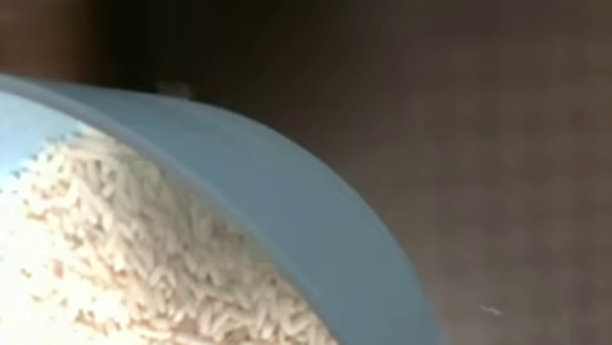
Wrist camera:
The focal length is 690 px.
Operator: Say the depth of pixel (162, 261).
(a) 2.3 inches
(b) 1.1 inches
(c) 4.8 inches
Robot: c
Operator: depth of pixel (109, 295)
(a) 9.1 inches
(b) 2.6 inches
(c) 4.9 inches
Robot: c
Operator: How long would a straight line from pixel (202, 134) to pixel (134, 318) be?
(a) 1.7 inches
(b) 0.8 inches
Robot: a
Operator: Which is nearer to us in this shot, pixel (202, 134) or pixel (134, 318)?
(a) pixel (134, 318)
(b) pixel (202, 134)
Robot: b
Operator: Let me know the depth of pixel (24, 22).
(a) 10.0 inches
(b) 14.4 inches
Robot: a
